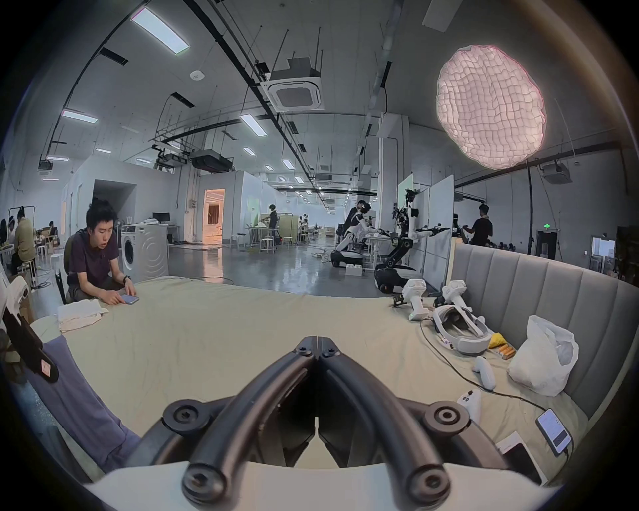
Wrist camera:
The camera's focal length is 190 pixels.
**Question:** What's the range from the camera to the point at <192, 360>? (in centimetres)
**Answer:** 39.9 cm.

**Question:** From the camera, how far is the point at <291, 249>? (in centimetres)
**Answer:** 620.4 cm.

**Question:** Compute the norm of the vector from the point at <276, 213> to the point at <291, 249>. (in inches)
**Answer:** 60.0 in.

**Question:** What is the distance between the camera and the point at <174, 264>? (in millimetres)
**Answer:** 3335 mm.

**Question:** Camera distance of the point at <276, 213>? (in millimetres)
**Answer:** 6621 mm.

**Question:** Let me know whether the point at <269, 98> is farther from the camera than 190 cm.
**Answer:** Yep.

